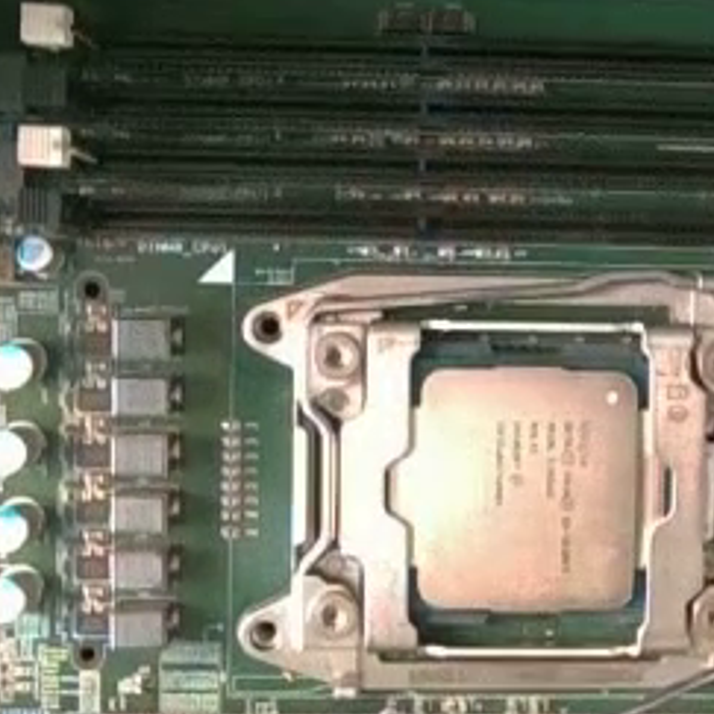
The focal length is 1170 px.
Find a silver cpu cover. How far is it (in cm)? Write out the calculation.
Position in the image: (515, 486)
Endpoints: (523, 280), (523, 689)
Apparent span = 689 − 280 = 409 px
Actual span ≈ 7.5 cm
Depth = focal length × actual span / apparent span = 1170 × 7.5 / 409 = 21.5 cm
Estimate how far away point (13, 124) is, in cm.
20.7
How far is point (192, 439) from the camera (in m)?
0.211
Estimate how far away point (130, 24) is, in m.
0.210
